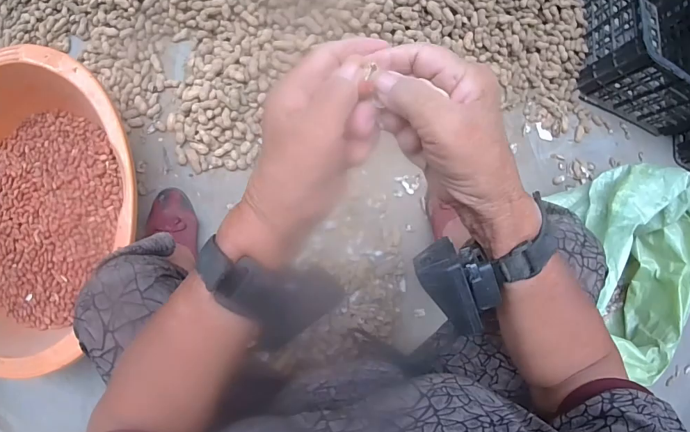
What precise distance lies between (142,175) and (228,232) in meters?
0.540

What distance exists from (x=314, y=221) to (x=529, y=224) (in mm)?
135

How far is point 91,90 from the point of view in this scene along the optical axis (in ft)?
1.675

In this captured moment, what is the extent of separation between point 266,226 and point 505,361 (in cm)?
27.3

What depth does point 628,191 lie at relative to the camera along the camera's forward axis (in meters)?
0.586

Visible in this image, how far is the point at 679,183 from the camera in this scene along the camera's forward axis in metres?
0.571

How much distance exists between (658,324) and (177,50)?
3.507 ft

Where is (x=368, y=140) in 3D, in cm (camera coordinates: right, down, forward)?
(1.4, -4.4, 24.8)

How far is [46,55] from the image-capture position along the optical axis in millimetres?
498

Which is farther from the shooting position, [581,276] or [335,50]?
[581,276]

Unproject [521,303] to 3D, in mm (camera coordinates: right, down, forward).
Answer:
(125, 64, 283)

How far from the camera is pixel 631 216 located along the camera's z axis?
56.6cm

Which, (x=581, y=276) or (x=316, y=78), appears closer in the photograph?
(x=316, y=78)

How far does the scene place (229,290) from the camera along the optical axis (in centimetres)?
24.2

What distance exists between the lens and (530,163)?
82.4cm

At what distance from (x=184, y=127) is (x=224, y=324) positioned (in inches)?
21.48

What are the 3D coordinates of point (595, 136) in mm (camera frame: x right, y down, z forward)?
(565, -165, 834)

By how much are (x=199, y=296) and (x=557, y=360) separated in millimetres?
260

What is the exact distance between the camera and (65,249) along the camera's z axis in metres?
0.608

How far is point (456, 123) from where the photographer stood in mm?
225
